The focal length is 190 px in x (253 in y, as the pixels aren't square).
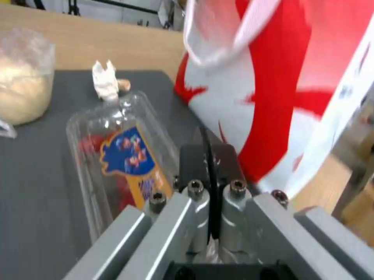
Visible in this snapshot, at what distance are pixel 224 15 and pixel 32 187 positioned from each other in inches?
10.93

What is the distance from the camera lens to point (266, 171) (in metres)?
0.286

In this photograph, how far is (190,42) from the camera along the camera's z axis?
0.910 feet

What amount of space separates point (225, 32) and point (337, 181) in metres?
0.445

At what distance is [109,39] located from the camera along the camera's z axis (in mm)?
507

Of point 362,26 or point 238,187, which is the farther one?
point 362,26

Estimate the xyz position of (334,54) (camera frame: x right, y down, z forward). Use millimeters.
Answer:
(157, -68, 198)

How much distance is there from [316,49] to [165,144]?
0.222 metres

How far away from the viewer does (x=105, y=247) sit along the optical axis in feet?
0.223

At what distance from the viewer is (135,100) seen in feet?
1.194

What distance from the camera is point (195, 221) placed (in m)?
0.091

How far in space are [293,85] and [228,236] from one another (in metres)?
0.185

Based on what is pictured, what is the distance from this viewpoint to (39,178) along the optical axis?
0.693ft

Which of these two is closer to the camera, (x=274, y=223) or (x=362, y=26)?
(x=274, y=223)

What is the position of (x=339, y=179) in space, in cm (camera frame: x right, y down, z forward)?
(40.3, 7.5, 49.2)

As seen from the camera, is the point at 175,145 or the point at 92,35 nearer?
the point at 175,145

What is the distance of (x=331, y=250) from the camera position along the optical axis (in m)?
0.069

